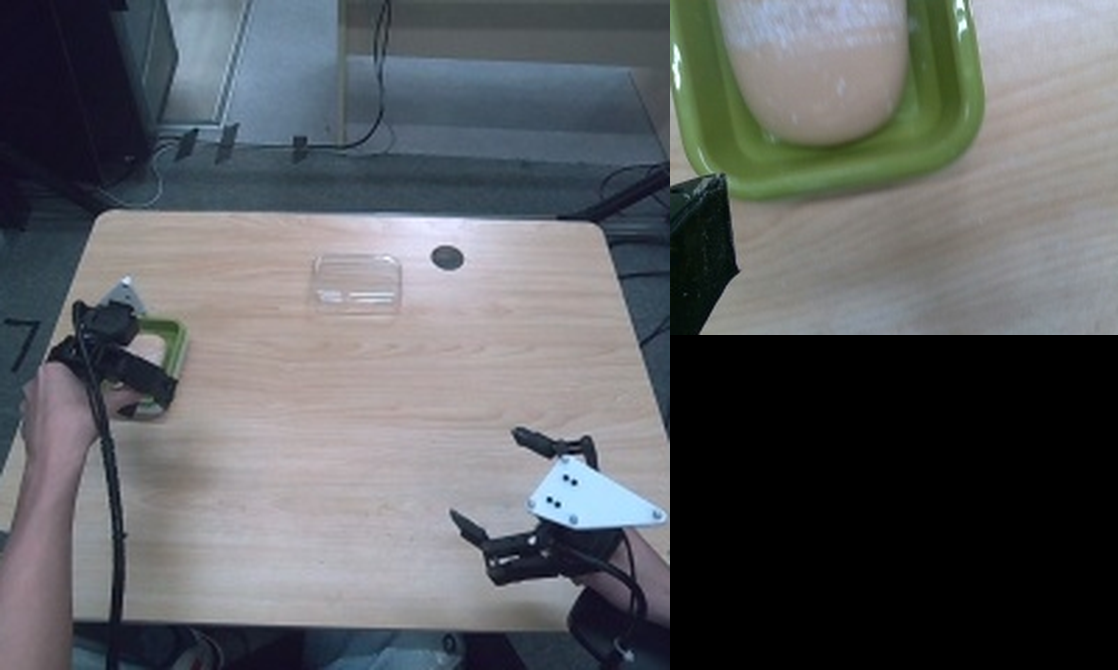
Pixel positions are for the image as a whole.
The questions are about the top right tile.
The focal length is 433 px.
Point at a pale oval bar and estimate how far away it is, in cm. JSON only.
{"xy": [812, 48], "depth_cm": 12.6}
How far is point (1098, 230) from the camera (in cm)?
16.8
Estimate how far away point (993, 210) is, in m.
0.168
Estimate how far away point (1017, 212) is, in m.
0.168
